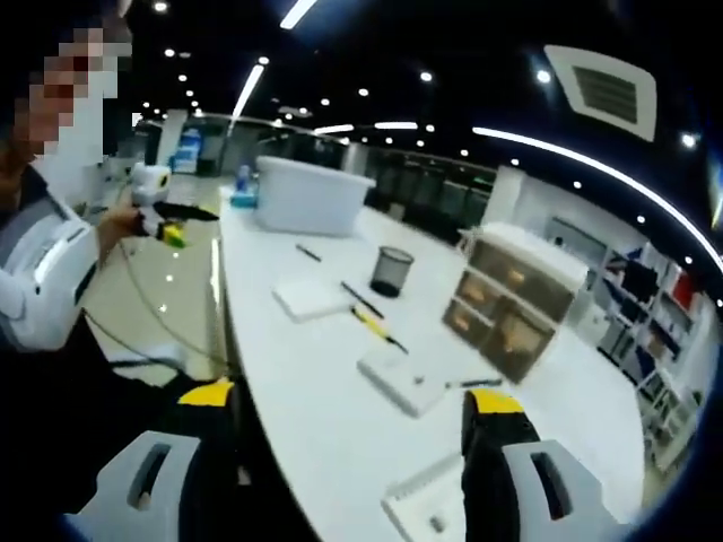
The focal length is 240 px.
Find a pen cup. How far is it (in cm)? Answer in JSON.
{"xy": [392, 265], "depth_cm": 52.7}
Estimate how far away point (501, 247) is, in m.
0.38
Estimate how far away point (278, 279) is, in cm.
49.5
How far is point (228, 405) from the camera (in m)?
0.08
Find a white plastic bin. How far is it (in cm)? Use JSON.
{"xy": [305, 198], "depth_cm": 75.3}
